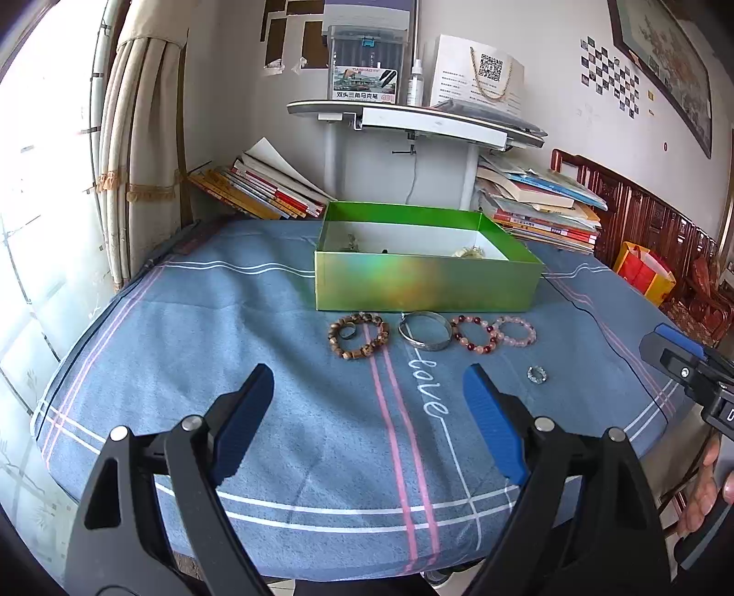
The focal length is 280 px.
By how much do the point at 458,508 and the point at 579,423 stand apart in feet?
0.488

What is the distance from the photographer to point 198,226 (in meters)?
0.494

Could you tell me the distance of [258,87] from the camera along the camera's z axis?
20.42 inches

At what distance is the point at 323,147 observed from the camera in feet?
2.054

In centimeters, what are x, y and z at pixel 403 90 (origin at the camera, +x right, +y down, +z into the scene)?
(7.5, -40.6, 46.3)

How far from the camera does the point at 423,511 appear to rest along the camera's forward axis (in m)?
0.139

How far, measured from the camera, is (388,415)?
0.207 meters

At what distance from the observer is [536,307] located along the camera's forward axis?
35.0cm

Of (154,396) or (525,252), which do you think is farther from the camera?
(525,252)

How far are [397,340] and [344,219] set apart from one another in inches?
10.08

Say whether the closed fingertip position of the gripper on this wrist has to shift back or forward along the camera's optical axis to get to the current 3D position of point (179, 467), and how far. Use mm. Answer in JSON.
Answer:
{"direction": "back", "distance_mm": 82}

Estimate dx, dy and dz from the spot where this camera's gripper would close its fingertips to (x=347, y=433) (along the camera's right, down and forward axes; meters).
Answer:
(-0.014, 0.070, 0.060)

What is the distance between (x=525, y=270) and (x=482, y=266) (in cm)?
6.3

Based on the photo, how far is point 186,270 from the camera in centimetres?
37.4

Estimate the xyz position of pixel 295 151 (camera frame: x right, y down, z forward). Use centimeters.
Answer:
(-17.6, -34.7, 62.5)

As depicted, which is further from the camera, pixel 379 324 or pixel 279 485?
pixel 379 324

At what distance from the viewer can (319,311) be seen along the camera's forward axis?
317 millimetres

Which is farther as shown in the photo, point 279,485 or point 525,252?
point 525,252

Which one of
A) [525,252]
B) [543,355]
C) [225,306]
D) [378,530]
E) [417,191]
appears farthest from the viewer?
[417,191]

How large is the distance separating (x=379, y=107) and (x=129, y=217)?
40.8 centimetres

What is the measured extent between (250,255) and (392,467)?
369 mm

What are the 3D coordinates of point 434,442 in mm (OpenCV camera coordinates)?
(51, 114, 187)

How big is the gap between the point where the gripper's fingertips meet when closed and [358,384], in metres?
0.112

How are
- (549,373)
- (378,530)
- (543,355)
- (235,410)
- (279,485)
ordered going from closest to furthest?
1. (235,410)
2. (378,530)
3. (279,485)
4. (549,373)
5. (543,355)

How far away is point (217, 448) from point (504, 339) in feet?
0.988

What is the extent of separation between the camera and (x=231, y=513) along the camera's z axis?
0.124 metres

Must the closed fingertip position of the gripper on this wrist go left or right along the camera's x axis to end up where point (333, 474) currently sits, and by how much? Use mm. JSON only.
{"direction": "left", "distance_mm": 22}
